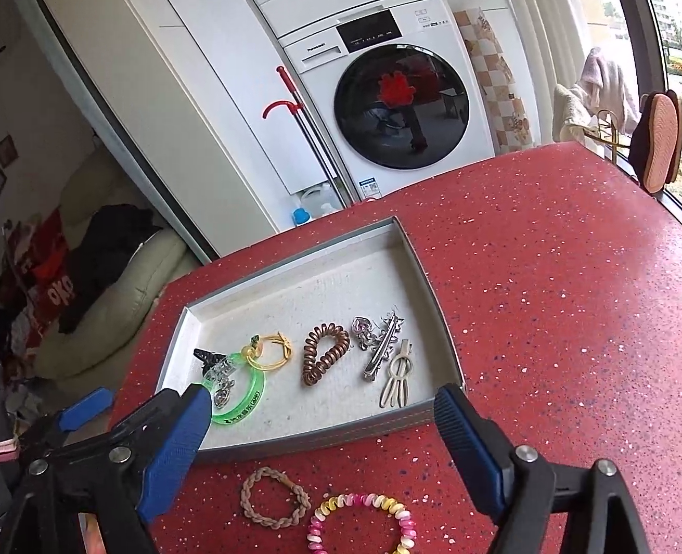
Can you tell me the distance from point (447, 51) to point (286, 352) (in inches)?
44.62

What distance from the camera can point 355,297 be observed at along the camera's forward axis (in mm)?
319

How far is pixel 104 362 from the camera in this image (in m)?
0.958

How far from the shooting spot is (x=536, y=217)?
0.973 feet

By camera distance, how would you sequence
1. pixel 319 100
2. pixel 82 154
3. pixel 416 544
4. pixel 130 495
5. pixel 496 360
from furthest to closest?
pixel 82 154 > pixel 319 100 > pixel 496 360 > pixel 416 544 > pixel 130 495

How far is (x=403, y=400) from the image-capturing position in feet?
0.709

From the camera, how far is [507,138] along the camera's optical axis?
43.72 inches

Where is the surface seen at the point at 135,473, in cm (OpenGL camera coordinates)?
(-5.2, -4.9, -5.7)

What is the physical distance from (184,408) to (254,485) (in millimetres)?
173

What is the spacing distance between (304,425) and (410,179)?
1.161 meters

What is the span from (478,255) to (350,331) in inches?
5.72

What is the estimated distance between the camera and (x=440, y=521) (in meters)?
0.146

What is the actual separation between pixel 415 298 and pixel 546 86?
3.492ft

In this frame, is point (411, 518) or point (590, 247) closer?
point (411, 518)

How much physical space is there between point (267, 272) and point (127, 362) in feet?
3.233

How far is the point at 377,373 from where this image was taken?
0.797 ft

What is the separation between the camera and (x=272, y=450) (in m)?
0.208

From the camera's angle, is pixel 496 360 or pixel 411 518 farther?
pixel 496 360

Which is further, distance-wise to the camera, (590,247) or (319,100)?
(319,100)

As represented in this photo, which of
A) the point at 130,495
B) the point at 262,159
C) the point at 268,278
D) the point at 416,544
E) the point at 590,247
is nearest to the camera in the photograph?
the point at 130,495

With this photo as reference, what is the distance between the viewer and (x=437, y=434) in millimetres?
191

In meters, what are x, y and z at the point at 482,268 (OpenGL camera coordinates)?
(0.133, 0.010, -0.281)

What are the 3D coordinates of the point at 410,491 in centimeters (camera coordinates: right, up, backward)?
(4.7, -13.6, -16.9)
